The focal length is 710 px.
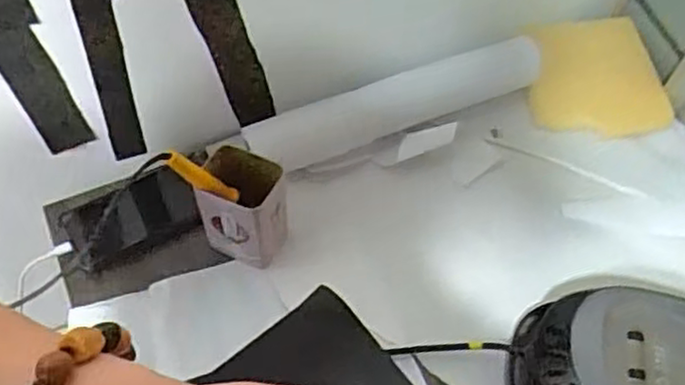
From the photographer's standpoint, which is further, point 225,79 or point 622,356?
point 225,79

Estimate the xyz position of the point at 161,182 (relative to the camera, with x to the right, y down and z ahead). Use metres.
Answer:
(-0.196, -0.011, 0.767)

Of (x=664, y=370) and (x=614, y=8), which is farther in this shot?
(x=614, y=8)

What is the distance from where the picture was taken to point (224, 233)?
2.289ft

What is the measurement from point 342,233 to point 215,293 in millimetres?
145

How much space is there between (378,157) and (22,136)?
14.53 inches

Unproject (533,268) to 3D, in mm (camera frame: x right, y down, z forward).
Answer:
(197, 78, 730)

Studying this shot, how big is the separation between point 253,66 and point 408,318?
309 millimetres

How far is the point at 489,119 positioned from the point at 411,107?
0.093 m

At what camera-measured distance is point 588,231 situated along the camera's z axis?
2.446 ft

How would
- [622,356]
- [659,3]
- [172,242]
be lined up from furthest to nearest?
[659,3] → [172,242] → [622,356]

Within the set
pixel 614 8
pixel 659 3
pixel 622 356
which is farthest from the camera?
pixel 659 3

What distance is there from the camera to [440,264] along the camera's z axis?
2.415 ft

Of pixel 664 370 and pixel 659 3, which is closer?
pixel 664 370

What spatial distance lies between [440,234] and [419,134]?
0.121m

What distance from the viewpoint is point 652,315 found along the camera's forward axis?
62.7cm

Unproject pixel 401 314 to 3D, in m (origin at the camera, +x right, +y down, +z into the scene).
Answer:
(0.058, 0.122, 0.706)

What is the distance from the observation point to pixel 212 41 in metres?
0.711

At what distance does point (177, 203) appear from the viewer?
0.784m

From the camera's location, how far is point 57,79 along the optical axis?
0.662 meters

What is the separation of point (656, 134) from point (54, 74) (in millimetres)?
656

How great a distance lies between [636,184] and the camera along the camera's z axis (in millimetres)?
792

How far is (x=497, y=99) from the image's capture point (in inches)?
32.87
